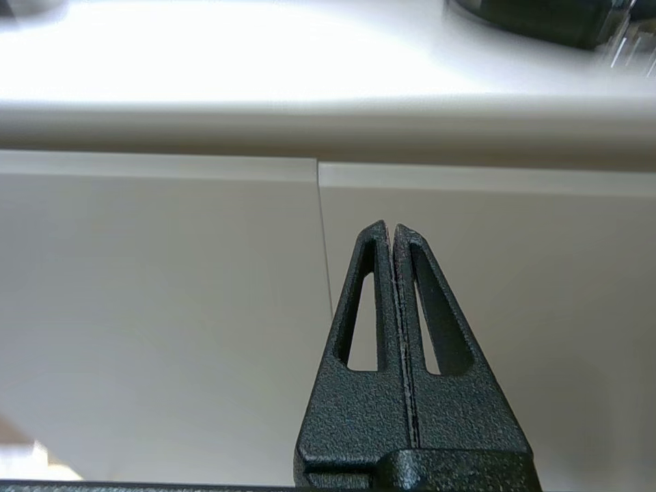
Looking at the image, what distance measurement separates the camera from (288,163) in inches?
11.53

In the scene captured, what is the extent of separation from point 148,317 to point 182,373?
8.4 cm

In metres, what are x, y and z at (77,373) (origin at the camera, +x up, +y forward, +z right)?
(-0.138, 0.494, -0.271)

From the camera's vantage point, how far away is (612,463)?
453 millimetres

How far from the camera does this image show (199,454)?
1.881 ft

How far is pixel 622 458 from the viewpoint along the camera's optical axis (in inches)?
17.45

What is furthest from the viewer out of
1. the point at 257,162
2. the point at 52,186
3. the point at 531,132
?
the point at 52,186

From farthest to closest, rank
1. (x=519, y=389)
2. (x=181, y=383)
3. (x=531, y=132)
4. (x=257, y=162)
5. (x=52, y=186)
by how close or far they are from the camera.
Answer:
(x=181, y=383) > (x=519, y=389) > (x=52, y=186) > (x=257, y=162) > (x=531, y=132)

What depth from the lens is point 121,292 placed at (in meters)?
0.397

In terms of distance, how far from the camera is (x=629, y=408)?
393 millimetres

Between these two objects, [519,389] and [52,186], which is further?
[519,389]

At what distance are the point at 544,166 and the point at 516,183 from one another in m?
0.019

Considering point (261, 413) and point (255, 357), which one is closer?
point (255, 357)

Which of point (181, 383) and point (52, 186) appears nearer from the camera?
point (52, 186)

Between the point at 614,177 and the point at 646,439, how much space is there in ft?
1.036

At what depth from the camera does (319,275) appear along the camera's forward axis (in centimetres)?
34.9

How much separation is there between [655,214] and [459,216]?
0.411 feet

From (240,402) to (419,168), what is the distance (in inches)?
13.14

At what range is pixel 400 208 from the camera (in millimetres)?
300

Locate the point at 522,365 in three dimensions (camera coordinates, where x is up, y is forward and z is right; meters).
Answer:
(-0.105, 0.378, 0.171)

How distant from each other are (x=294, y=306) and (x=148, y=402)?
0.841 ft

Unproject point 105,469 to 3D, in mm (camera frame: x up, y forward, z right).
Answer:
(-322, 649, -319)

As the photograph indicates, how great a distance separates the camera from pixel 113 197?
33.3 cm
